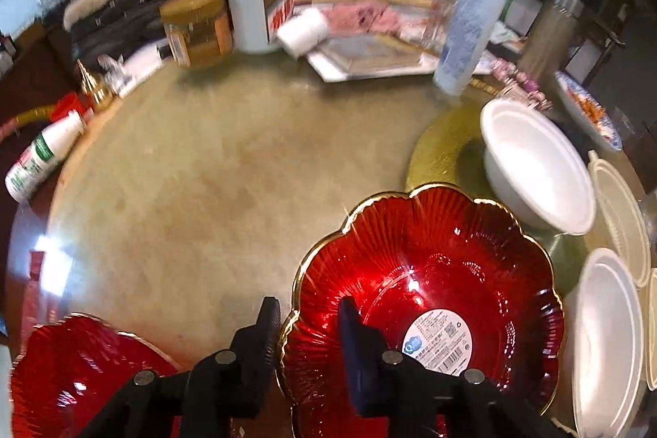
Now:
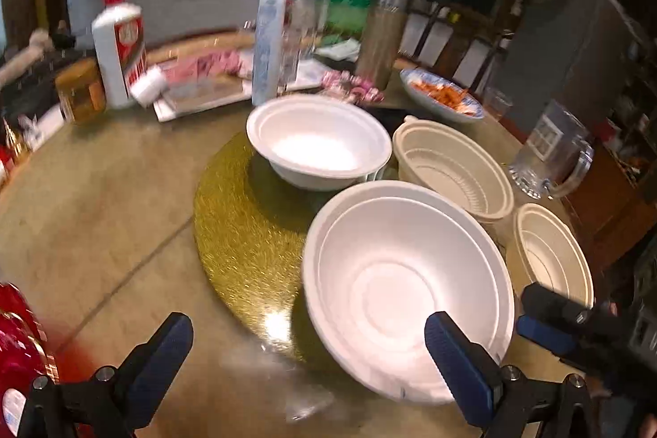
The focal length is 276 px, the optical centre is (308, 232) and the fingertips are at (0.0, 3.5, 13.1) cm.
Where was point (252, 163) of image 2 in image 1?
[458, 161]
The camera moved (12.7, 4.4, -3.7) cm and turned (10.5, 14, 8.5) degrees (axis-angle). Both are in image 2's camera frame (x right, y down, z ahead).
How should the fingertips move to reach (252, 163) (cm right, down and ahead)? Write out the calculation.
Match in image 1: (458, 161)
Lens distortion: too large to triangulate
Depth by eye: about 28.0 cm
Right of the camera: about -5.9 cm
Down from the camera: about -7.4 cm
Offset = (right, down, depth) - fingertips = (-5.9, -7.4, 28.0) - (0.0, 3.5, 13.1) = (-5.9, -10.9, 14.9) cm
Between the fingers? no
